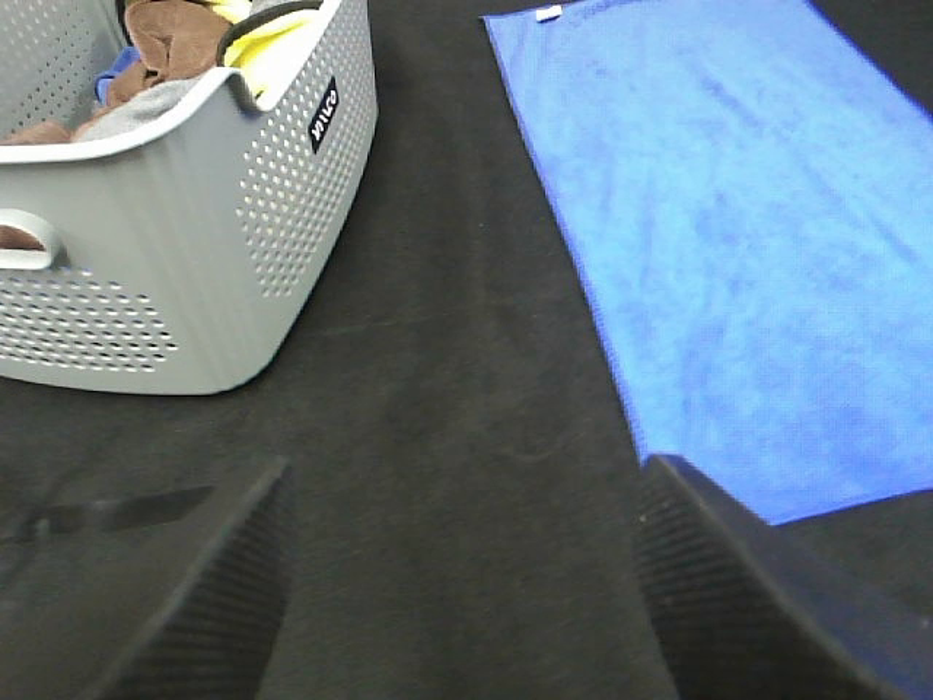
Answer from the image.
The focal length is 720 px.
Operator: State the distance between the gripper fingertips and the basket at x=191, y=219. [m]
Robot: about 0.267 m
